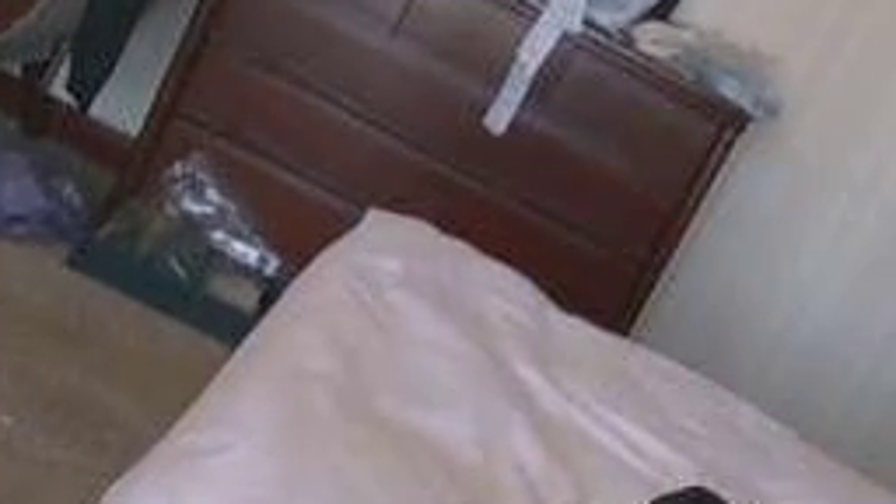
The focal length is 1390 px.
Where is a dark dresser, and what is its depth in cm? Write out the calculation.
Location: (344, 57)
Edge pixels: (198, 20), (659, 271)
Apparent size = sqrt((659 - 198)^2 + (271 - 20)^2) = 525 px
True size: about 113.6 cm
Depth = focal length * true size / apparent size = 1390 * 113.6 / 525 = 300.8 cm
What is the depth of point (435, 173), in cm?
302.0
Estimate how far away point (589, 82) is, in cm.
298.2
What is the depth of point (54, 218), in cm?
275.5
